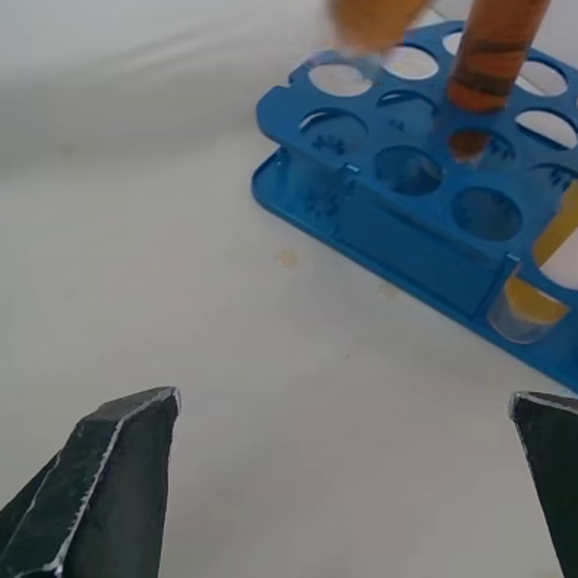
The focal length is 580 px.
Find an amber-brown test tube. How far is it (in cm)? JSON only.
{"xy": [504, 22], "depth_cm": 22.4}
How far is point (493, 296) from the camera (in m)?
0.237
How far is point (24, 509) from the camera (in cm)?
6.3
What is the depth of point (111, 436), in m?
0.072
